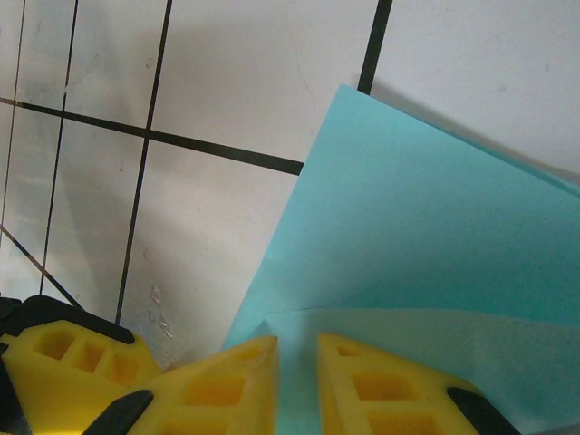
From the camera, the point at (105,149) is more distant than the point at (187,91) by 4 cm.
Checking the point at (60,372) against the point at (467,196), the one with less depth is the point at (467,196).
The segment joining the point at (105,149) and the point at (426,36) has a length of 16 cm.
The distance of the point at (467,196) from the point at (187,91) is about 11 cm.
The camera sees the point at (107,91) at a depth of 18 cm.
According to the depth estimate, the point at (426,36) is 8 cm from the camera.
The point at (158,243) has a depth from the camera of 15 cm.
